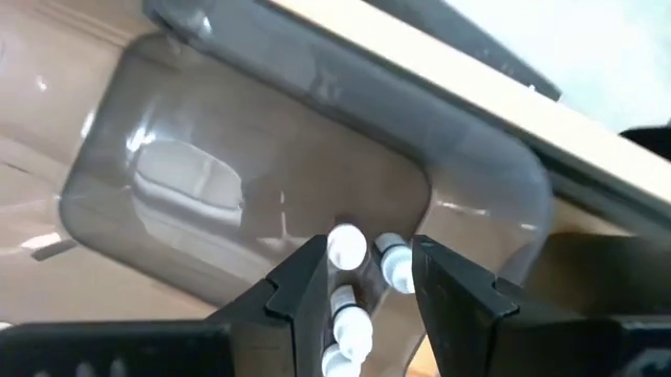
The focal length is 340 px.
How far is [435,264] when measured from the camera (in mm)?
83

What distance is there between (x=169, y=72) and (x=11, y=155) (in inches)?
3.61

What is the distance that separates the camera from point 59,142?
171 millimetres

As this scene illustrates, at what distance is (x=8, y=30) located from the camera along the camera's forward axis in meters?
0.165

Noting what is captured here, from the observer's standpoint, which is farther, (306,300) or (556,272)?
(556,272)

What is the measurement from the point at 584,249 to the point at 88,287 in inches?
10.20

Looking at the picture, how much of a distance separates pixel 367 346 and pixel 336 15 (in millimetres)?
153

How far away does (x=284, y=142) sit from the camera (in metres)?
0.175

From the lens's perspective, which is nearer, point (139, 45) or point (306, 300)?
point (306, 300)

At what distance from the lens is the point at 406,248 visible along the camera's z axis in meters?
0.154

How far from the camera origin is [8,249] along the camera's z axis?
0.176m

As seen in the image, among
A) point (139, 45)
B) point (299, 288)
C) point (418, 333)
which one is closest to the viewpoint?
point (299, 288)

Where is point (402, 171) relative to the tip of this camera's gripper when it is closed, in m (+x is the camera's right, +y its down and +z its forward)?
(0.022, -0.029, 0.069)

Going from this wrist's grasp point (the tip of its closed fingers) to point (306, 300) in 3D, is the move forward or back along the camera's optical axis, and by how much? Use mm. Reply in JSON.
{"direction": "back", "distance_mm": 39}

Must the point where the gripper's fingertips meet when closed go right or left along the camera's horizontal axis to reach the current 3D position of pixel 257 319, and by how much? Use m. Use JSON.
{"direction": "left", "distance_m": 0.025}

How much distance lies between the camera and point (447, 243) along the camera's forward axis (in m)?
0.184

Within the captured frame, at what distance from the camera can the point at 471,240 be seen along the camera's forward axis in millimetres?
184

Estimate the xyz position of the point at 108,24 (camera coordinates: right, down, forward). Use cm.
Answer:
(-11.5, -8.2, 16.6)

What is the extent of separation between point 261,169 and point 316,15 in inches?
3.11

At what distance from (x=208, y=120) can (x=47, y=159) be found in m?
0.085

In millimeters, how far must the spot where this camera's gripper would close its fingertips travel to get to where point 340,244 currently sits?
30

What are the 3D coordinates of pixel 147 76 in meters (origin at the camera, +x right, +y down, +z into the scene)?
(-0.097, -0.057, 0.169)

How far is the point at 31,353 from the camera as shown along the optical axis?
1.40 inches

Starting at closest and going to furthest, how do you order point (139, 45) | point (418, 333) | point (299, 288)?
point (299, 288), point (139, 45), point (418, 333)

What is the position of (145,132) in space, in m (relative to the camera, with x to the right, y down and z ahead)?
(-0.100, -0.030, 0.172)

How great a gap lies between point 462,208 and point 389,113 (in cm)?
6.5
